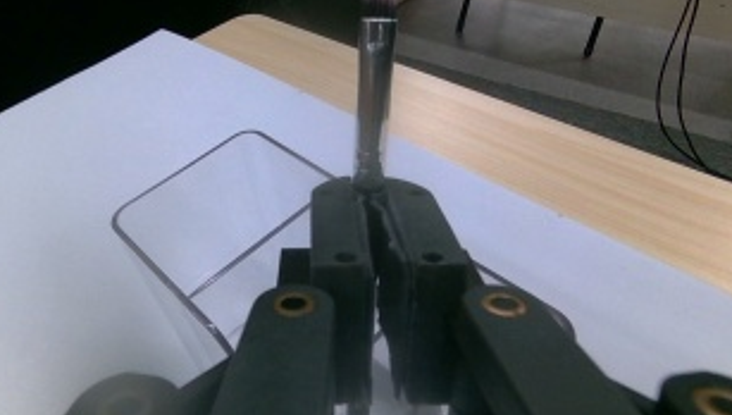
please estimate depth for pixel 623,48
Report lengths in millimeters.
Approximately 1639mm.
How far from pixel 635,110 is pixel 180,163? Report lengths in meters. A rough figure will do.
Approximately 1.40m.
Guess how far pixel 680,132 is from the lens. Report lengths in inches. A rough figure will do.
Approximately 53in.
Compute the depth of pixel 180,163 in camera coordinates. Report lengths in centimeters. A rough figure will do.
Approximately 33cm.
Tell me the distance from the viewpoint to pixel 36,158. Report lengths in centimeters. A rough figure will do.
Approximately 35cm.
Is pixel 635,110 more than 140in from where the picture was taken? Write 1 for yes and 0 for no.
0
